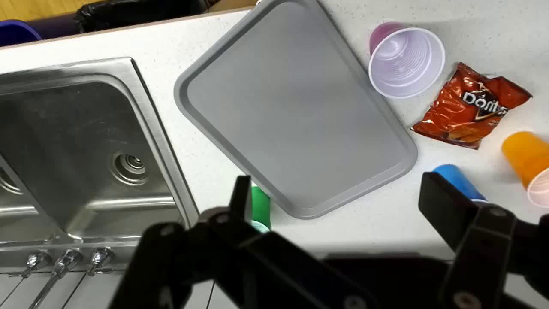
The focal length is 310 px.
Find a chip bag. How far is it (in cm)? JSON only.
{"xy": [474, 107], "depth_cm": 49.6}
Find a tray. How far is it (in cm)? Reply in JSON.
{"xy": [296, 107], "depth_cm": 57.0}
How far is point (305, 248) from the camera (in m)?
0.788
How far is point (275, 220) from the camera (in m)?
0.742
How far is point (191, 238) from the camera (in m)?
0.110
